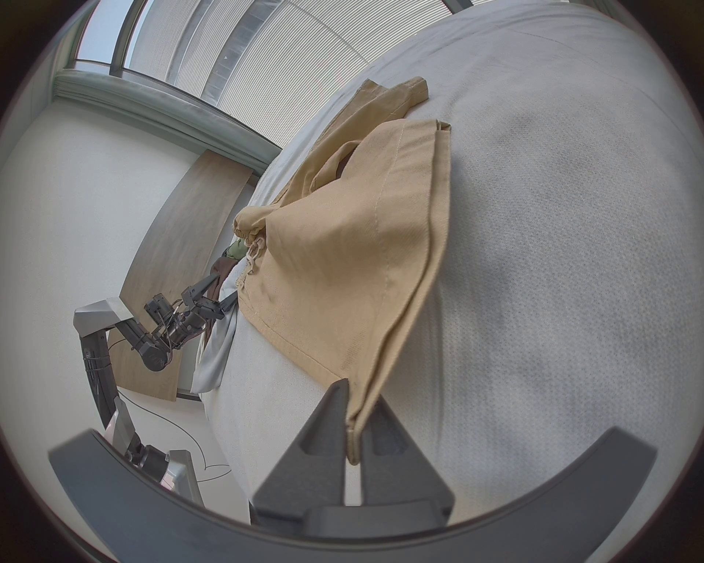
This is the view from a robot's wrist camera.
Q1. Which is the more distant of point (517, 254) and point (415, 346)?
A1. point (415, 346)

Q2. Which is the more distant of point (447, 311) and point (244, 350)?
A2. point (244, 350)

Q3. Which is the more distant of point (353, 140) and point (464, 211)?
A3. point (353, 140)

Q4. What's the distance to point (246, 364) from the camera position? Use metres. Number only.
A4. 0.27

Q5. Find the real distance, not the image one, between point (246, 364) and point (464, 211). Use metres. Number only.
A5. 0.34

